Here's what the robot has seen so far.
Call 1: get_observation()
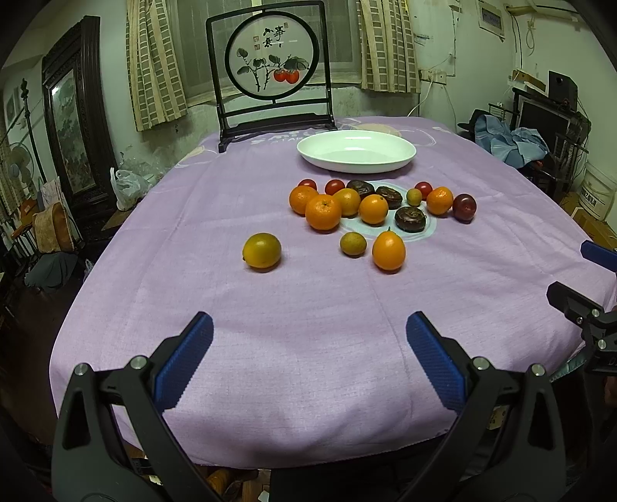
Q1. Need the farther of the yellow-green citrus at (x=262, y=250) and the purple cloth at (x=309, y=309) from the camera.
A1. The yellow-green citrus

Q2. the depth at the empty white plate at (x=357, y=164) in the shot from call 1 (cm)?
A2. 37.3 centimeters

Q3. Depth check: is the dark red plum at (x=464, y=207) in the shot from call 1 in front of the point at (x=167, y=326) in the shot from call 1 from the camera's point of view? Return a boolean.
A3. False

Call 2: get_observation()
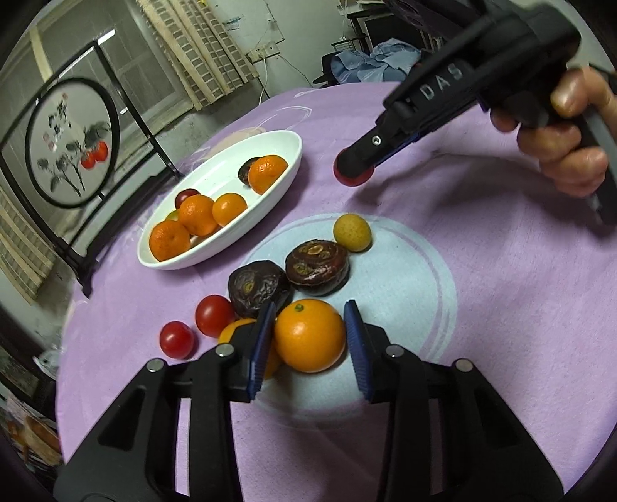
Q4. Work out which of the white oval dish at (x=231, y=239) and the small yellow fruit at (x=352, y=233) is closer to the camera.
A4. The small yellow fruit

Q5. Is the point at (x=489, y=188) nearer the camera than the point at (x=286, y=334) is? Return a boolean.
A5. False

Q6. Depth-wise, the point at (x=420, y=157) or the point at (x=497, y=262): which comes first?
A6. The point at (x=497, y=262)

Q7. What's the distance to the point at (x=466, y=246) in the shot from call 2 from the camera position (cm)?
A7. 12.9 centimeters

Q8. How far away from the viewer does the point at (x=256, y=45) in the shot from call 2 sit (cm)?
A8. 91.1 centimeters

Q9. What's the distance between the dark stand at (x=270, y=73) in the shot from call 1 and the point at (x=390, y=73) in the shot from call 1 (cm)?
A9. 70.0 centimeters

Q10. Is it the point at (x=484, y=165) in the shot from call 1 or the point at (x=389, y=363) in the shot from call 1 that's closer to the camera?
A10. The point at (x=389, y=363) in the shot from call 1

